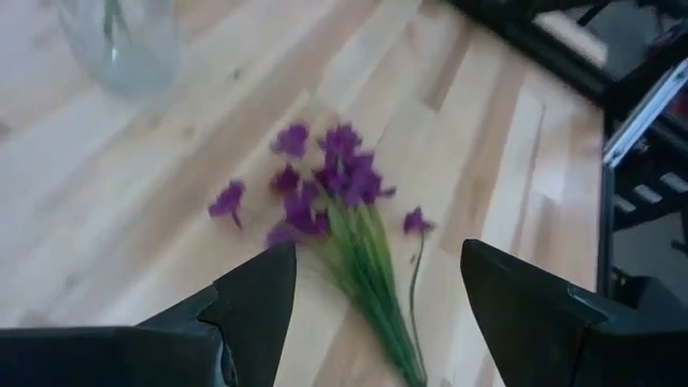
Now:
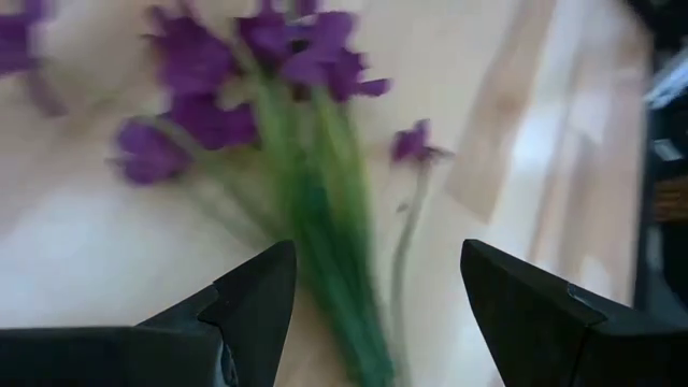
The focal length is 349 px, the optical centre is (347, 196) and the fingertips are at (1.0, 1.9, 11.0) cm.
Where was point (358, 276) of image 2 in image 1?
[389, 298]
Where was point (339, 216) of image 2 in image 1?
[375, 267]
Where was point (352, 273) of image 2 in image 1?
[385, 296]
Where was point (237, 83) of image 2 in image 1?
[317, 199]
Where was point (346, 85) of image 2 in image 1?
[372, 194]
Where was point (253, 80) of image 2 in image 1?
[324, 200]
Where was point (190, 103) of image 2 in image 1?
[296, 213]
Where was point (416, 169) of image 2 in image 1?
[419, 236]
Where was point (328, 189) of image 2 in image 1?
[368, 253]
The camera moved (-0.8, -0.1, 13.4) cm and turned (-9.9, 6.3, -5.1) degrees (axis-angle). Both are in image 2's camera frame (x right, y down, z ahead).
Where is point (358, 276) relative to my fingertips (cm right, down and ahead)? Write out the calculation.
Match in image 1: (389, 298)
Lens distortion: small
Corrected for the turn = (389, 298) rotated by (9.9, -6.3, 5.1) degrees = (343, 236)
Parallax in y = 236 - 276 = -40 px
Pixels from centre = 236 - 196 = 40 px
Depth = (focal length * move down - pixels from centre * move ahead) / parallax = (349 * (-0.1) - 40 * 13.4) / (-40) = (-34.9 - 536) / (-40) = -570.9 / (-40) = 14.3 cm
Right of the camera = (x - centre x) * depth / focal length = (358 - 347) * 14.3 / 349 = 0.5 cm
Down from the camera = (y - centre y) * depth / focal length = (276 - 196) * 14.3 / 349 = 3.3 cm
Offset = (right, down, depth) - fingertips = (0.5, 3.3, 14.3) - (1.0, 1.9, 11.0) = (-0.5, 1.4, 3.3) cm
If I closed now, would that point be between the fingertips? no
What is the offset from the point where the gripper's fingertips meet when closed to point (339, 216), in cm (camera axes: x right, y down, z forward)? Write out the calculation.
Match in image 1: (375, 267)
Lens distortion: small, but the parallax is too slight for a reliable depth
Depth by eye: about 15.3 cm
Right of the camera = (x - centre x) * depth / focal length = (339 - 347) * 15.3 / 349 = -0.4 cm
Down from the camera = (y - centre y) * depth / focal length = (216 - 196) * 15.3 / 349 = 0.9 cm
Offset = (right, down, depth) - fingertips = (-0.4, 0.9, 15.3) - (1.0, 1.9, 11.0) = (-1.4, -1.0, 4.3) cm
If I closed now, would that point be between the fingertips? no
